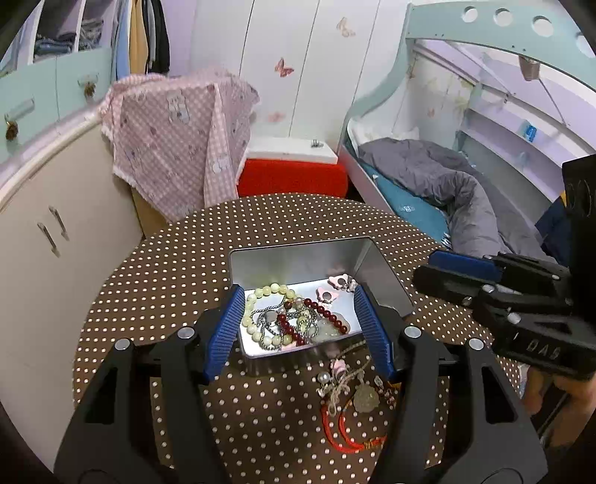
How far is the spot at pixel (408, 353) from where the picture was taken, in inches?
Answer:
The spot at pixel (408, 353) sits about 2.6 inches away.
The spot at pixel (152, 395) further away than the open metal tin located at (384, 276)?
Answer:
No
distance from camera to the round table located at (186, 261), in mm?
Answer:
I'd estimate 246 millimetres.
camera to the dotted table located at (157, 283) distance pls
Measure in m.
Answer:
I'd say 0.214 metres.
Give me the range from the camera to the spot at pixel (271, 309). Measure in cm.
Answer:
Around 21.9 centimetres.
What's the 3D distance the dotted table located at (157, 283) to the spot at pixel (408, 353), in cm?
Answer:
About 24.4 centimetres.
